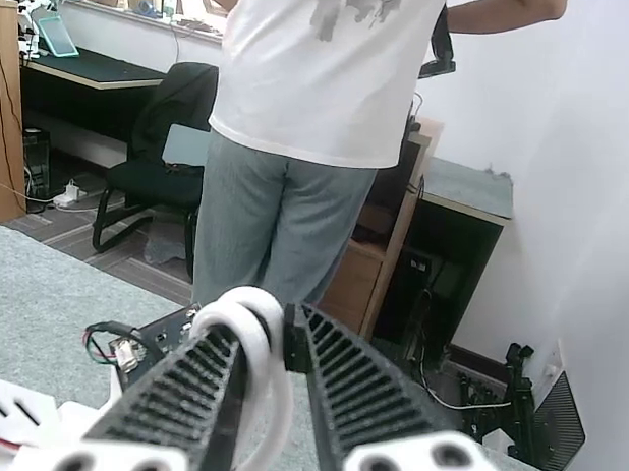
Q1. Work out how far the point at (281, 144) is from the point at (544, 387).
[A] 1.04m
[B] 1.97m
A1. [A] 1.04m

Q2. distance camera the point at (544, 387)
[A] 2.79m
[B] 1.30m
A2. [B] 1.30m

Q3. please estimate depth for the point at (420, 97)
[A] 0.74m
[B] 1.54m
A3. [B] 1.54m

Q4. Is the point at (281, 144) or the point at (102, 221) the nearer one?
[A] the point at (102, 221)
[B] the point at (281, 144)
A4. [B] the point at (281, 144)

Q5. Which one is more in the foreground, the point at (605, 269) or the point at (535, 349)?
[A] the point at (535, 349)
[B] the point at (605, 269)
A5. [B] the point at (605, 269)

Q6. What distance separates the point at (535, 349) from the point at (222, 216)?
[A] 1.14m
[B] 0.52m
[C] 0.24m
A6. [A] 1.14m

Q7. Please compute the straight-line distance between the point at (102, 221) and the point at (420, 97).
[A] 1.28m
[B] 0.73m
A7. [A] 1.28m

